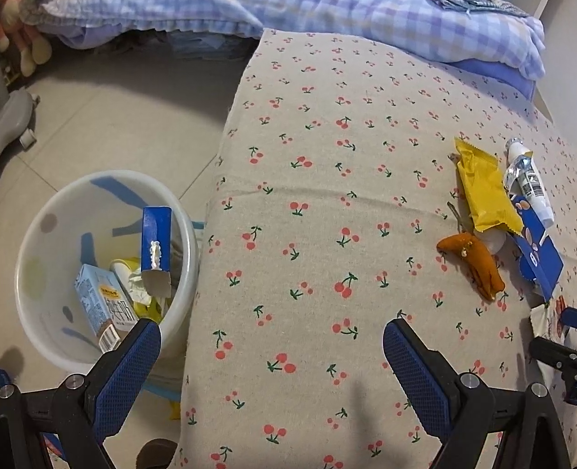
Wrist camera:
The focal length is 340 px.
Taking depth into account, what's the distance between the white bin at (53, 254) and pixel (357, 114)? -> Roughly 34.9 centimeters
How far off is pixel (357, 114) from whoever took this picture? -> Roughly 26.3 centimeters
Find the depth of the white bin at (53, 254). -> Roughly 22.1 centimeters
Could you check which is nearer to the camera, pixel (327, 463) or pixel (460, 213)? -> Pixel (327, 463)
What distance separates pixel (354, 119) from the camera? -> Roughly 25.8 centimeters
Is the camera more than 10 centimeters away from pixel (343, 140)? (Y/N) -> Y
